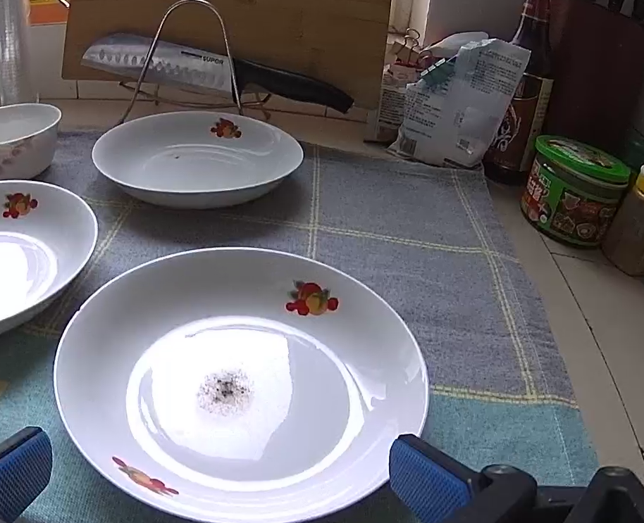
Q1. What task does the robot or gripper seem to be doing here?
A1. Possibly cleaning a dirty plate

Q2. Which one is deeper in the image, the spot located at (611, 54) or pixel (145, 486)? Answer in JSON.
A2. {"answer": "spot located at (611, 54)"}

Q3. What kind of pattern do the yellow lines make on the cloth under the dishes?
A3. A plaid or checked pattern

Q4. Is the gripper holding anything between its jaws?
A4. No, the jaws are open wide and nothing is gripped between them.

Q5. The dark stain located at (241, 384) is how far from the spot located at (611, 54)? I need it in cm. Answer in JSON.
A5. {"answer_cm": 51.4}

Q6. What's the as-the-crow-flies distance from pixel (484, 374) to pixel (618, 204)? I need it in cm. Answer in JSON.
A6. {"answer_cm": 27.7}

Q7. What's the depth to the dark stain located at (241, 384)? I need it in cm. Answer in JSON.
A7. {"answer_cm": 26.4}

